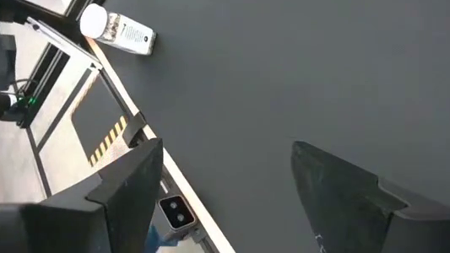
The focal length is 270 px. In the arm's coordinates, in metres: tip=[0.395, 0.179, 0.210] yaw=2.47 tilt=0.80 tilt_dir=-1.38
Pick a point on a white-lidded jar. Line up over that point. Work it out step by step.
White-lidded jar: at (105, 26)
Where the gripper would land: (343, 142)
Offset right in the picture ≈ -0.263 m
Offset up in the picture ≈ 0.154 m
Picture right, in the arm's axes = (cos(yaw), sin(yaw)) = (cos(2.47), sin(2.47)) = (-0.783, 0.622)
Picture up, in the arm's axes = (-sin(yaw), cos(yaw)) = (-0.622, -0.783)
Move = offset right * picture right + offset up * picture up = -0.263 * (-0.783, 0.622) + 0.154 * (-0.622, -0.783) = (0.110, -0.284) m
Goal = tip + move = (0.395, 0.179) + (0.110, -0.284) = (0.505, -0.105) m
Distance to move = sqrt(0.110^2 + (-0.284)^2) = 0.305 m
Lined up before the move (within 0.02 m)? 0.305 >= 0.02, so no
